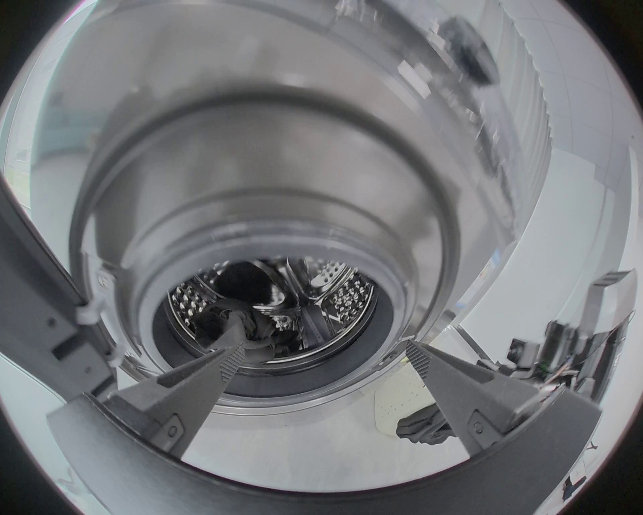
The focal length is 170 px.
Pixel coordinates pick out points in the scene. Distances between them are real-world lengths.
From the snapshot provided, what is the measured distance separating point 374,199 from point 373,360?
25.1cm

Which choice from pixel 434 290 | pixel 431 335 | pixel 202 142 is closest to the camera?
pixel 202 142

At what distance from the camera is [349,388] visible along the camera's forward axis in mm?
300

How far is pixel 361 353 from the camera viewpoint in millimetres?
261

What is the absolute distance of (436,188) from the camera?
0.362 ft

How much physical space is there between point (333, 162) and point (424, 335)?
0.980 ft

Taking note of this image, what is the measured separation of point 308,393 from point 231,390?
5.24 inches

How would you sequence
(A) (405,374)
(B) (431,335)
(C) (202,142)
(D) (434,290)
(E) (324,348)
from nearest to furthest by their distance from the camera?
1. (C) (202,142)
2. (D) (434,290)
3. (B) (431,335)
4. (E) (324,348)
5. (A) (405,374)

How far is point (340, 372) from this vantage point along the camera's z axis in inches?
10.66

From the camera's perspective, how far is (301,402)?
0.290 meters

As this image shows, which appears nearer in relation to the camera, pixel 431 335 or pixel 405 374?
pixel 431 335

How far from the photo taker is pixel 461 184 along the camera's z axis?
4.34 inches

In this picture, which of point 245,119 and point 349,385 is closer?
point 245,119

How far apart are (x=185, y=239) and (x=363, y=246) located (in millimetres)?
118

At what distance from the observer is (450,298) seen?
209 millimetres

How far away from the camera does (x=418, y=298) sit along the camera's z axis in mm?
193

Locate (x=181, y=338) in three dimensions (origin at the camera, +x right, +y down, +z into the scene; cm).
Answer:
(-20.1, 11.8, 19.4)

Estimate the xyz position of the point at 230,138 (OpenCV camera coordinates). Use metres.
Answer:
(-0.045, -0.059, 0.070)

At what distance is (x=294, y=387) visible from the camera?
0.271 metres

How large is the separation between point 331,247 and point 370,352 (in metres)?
0.213

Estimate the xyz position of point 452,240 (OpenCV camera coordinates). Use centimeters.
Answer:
(13.1, -1.6, 14.7)

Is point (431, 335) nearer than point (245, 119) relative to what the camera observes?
No
